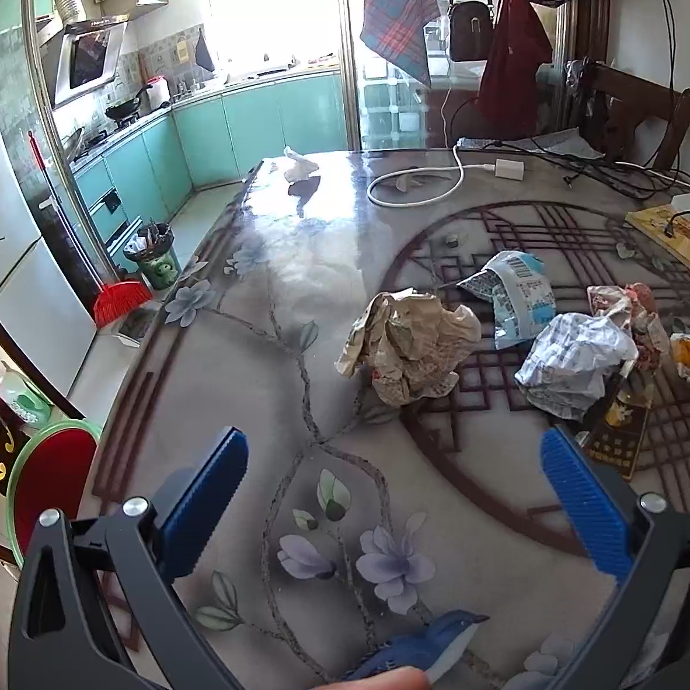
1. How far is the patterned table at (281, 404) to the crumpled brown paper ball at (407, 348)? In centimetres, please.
Best guess: 10.4 centimetres.
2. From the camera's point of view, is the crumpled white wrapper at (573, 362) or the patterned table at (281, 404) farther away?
The patterned table, I'd say.
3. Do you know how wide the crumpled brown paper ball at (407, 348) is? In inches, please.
Somewhere near 2.8 inches.
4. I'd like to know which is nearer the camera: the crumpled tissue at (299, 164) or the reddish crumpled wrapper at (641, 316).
The reddish crumpled wrapper is nearer the lens.
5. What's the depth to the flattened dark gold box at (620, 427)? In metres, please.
Looks like 0.198 metres.
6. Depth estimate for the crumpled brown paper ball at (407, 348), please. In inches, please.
The crumpled brown paper ball at (407, 348) sits about 8.2 inches away.
